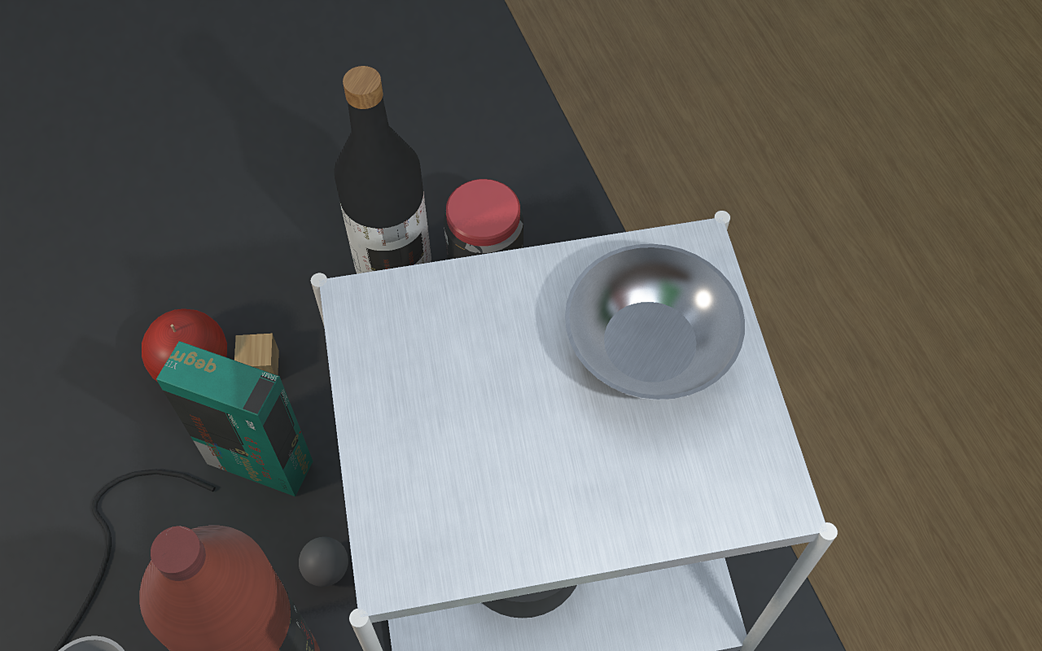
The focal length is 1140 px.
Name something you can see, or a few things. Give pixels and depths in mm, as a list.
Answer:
- bottle (379, 183): 973 mm

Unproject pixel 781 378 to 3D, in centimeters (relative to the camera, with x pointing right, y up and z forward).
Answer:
(41.4, -8.5, 181.2)

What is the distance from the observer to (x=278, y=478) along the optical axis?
3.348 ft

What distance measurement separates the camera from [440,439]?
753 millimetres

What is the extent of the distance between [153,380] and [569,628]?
468 mm

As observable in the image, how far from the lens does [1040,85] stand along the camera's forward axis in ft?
6.949

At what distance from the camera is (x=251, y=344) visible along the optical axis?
1088 millimetres

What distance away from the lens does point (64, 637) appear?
3.212 ft

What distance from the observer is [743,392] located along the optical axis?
2.529 feet

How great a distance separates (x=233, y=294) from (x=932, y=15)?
161.7 cm

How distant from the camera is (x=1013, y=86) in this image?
211.7 cm

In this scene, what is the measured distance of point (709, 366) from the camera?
0.763m

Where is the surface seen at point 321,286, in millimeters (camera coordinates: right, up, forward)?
(-142, 28, 812)

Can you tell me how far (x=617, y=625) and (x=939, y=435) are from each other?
975mm

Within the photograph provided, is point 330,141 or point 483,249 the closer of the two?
point 483,249

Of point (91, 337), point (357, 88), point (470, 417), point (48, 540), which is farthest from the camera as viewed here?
point (91, 337)

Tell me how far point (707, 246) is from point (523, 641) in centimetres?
37.8

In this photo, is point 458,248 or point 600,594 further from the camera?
point 458,248
